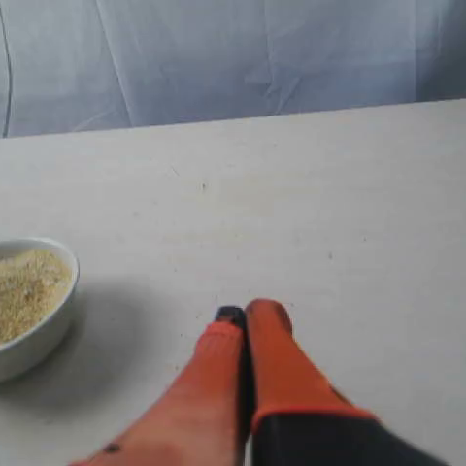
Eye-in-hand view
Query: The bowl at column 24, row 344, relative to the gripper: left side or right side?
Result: I'm going with left.
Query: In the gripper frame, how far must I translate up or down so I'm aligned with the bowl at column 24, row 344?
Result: Move the gripper 0.117 m down.
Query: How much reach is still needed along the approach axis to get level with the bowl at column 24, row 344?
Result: 0.168 m more.
